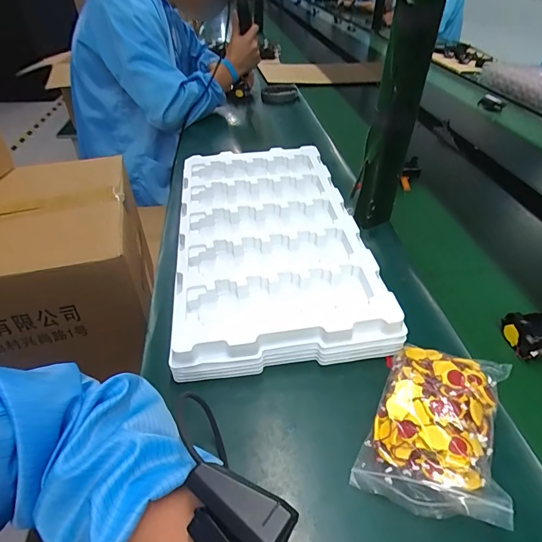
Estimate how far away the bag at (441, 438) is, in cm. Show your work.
Edges: (428, 348), (428, 518)
Actual span ≈ 15.3 cm
Span in the image = 518 - 348 = 170 px
Focal length ≈ 380 px
Depth = focal length × actual span / span in the image = 380 × 15.3 / 170 = 34.2 cm
